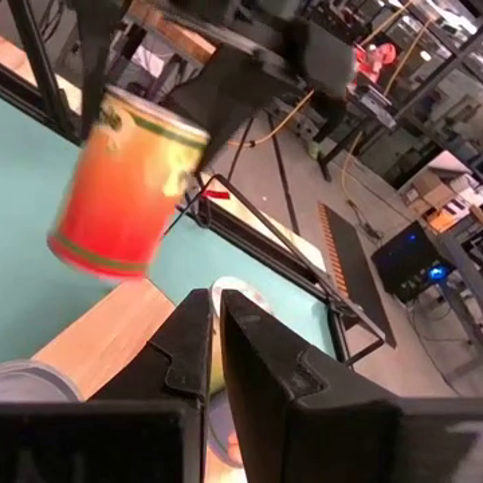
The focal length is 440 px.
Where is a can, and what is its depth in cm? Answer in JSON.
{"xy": [145, 146], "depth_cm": 22.7}
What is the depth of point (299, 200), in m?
3.736
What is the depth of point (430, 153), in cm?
456.2
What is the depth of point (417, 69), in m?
4.080
